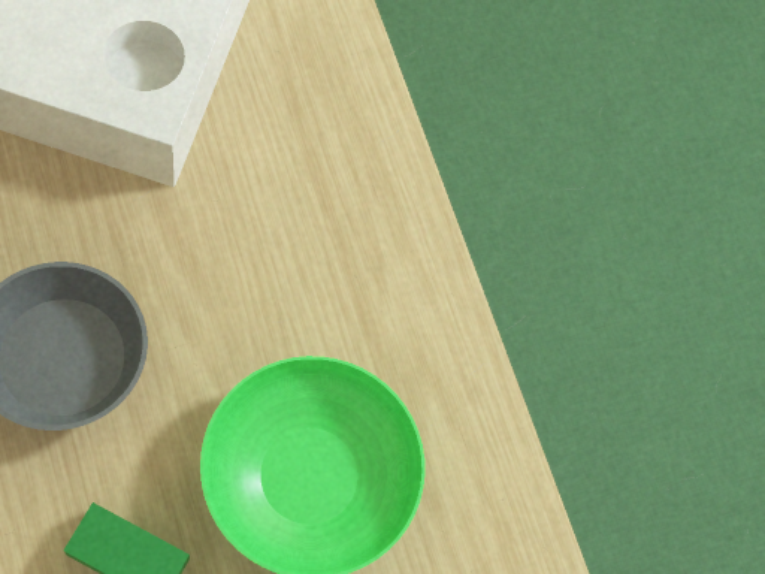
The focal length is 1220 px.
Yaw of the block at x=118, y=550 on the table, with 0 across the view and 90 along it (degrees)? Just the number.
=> 27
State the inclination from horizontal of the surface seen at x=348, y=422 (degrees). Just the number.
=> 28
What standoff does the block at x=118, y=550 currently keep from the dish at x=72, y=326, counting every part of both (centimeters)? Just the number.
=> 4.0
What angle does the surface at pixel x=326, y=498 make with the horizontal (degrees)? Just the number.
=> 0
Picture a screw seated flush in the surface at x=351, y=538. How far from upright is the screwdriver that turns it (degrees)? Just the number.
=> 33
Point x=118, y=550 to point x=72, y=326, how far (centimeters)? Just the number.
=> 13.3
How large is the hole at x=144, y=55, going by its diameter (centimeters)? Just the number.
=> 4.7
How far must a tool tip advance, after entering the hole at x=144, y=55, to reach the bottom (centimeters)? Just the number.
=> 2.2
